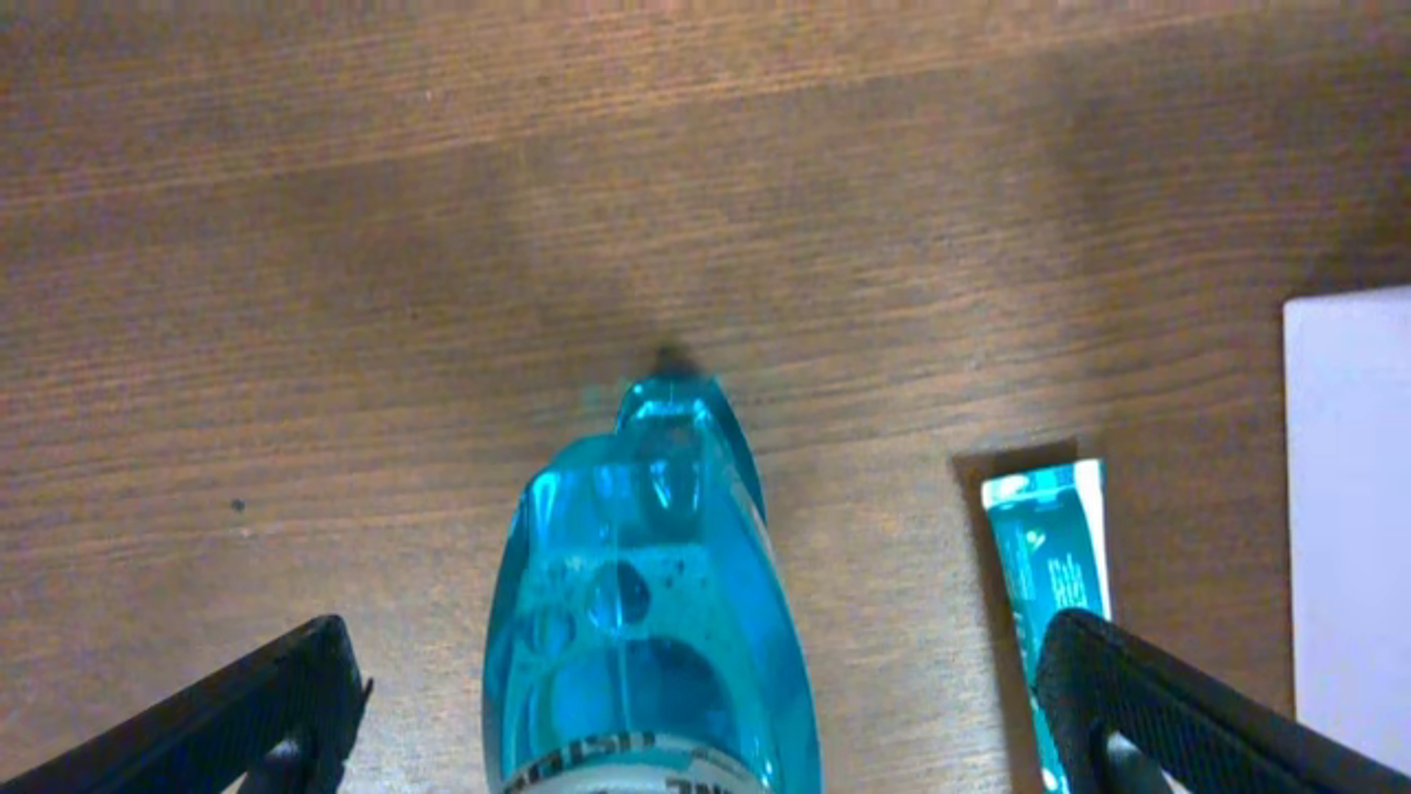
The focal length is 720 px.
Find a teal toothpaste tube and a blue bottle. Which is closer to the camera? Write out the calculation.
Teal toothpaste tube: pixel (1041, 503), depth ≈ 20.0 cm
Blue bottle: pixel (649, 698), depth ≈ 6.7 cm
Comparison: 6.7 < 20.0
Closer to the camera: blue bottle
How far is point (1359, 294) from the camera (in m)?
0.192
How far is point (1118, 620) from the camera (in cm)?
21.2
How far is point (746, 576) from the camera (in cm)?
7.7
